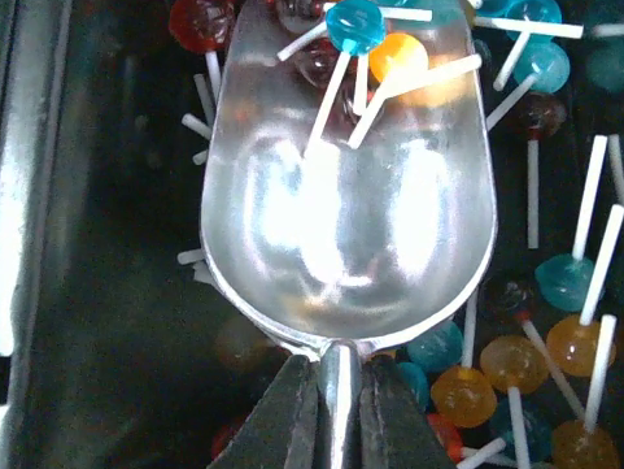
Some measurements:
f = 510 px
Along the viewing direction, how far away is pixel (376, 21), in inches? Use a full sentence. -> Pixel (376, 21) is at a depth of 4.7 inches.
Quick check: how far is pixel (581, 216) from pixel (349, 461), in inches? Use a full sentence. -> Pixel (581, 216) and pixel (349, 461) sit about 3.6 inches from each other.
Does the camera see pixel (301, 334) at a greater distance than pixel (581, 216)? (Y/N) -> N
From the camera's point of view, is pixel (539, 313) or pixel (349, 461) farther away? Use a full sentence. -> Between pixel (539, 313) and pixel (349, 461), the one that lies farther from the camera is pixel (539, 313).
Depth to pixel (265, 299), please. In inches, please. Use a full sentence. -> The range from the camera to pixel (265, 299) is 3.7 inches.
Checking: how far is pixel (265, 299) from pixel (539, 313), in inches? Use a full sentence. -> The distance from pixel (265, 299) to pixel (539, 313) is 3.0 inches.
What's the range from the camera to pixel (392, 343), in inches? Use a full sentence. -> Seen from the camera, pixel (392, 343) lies at a depth of 3.4 inches.
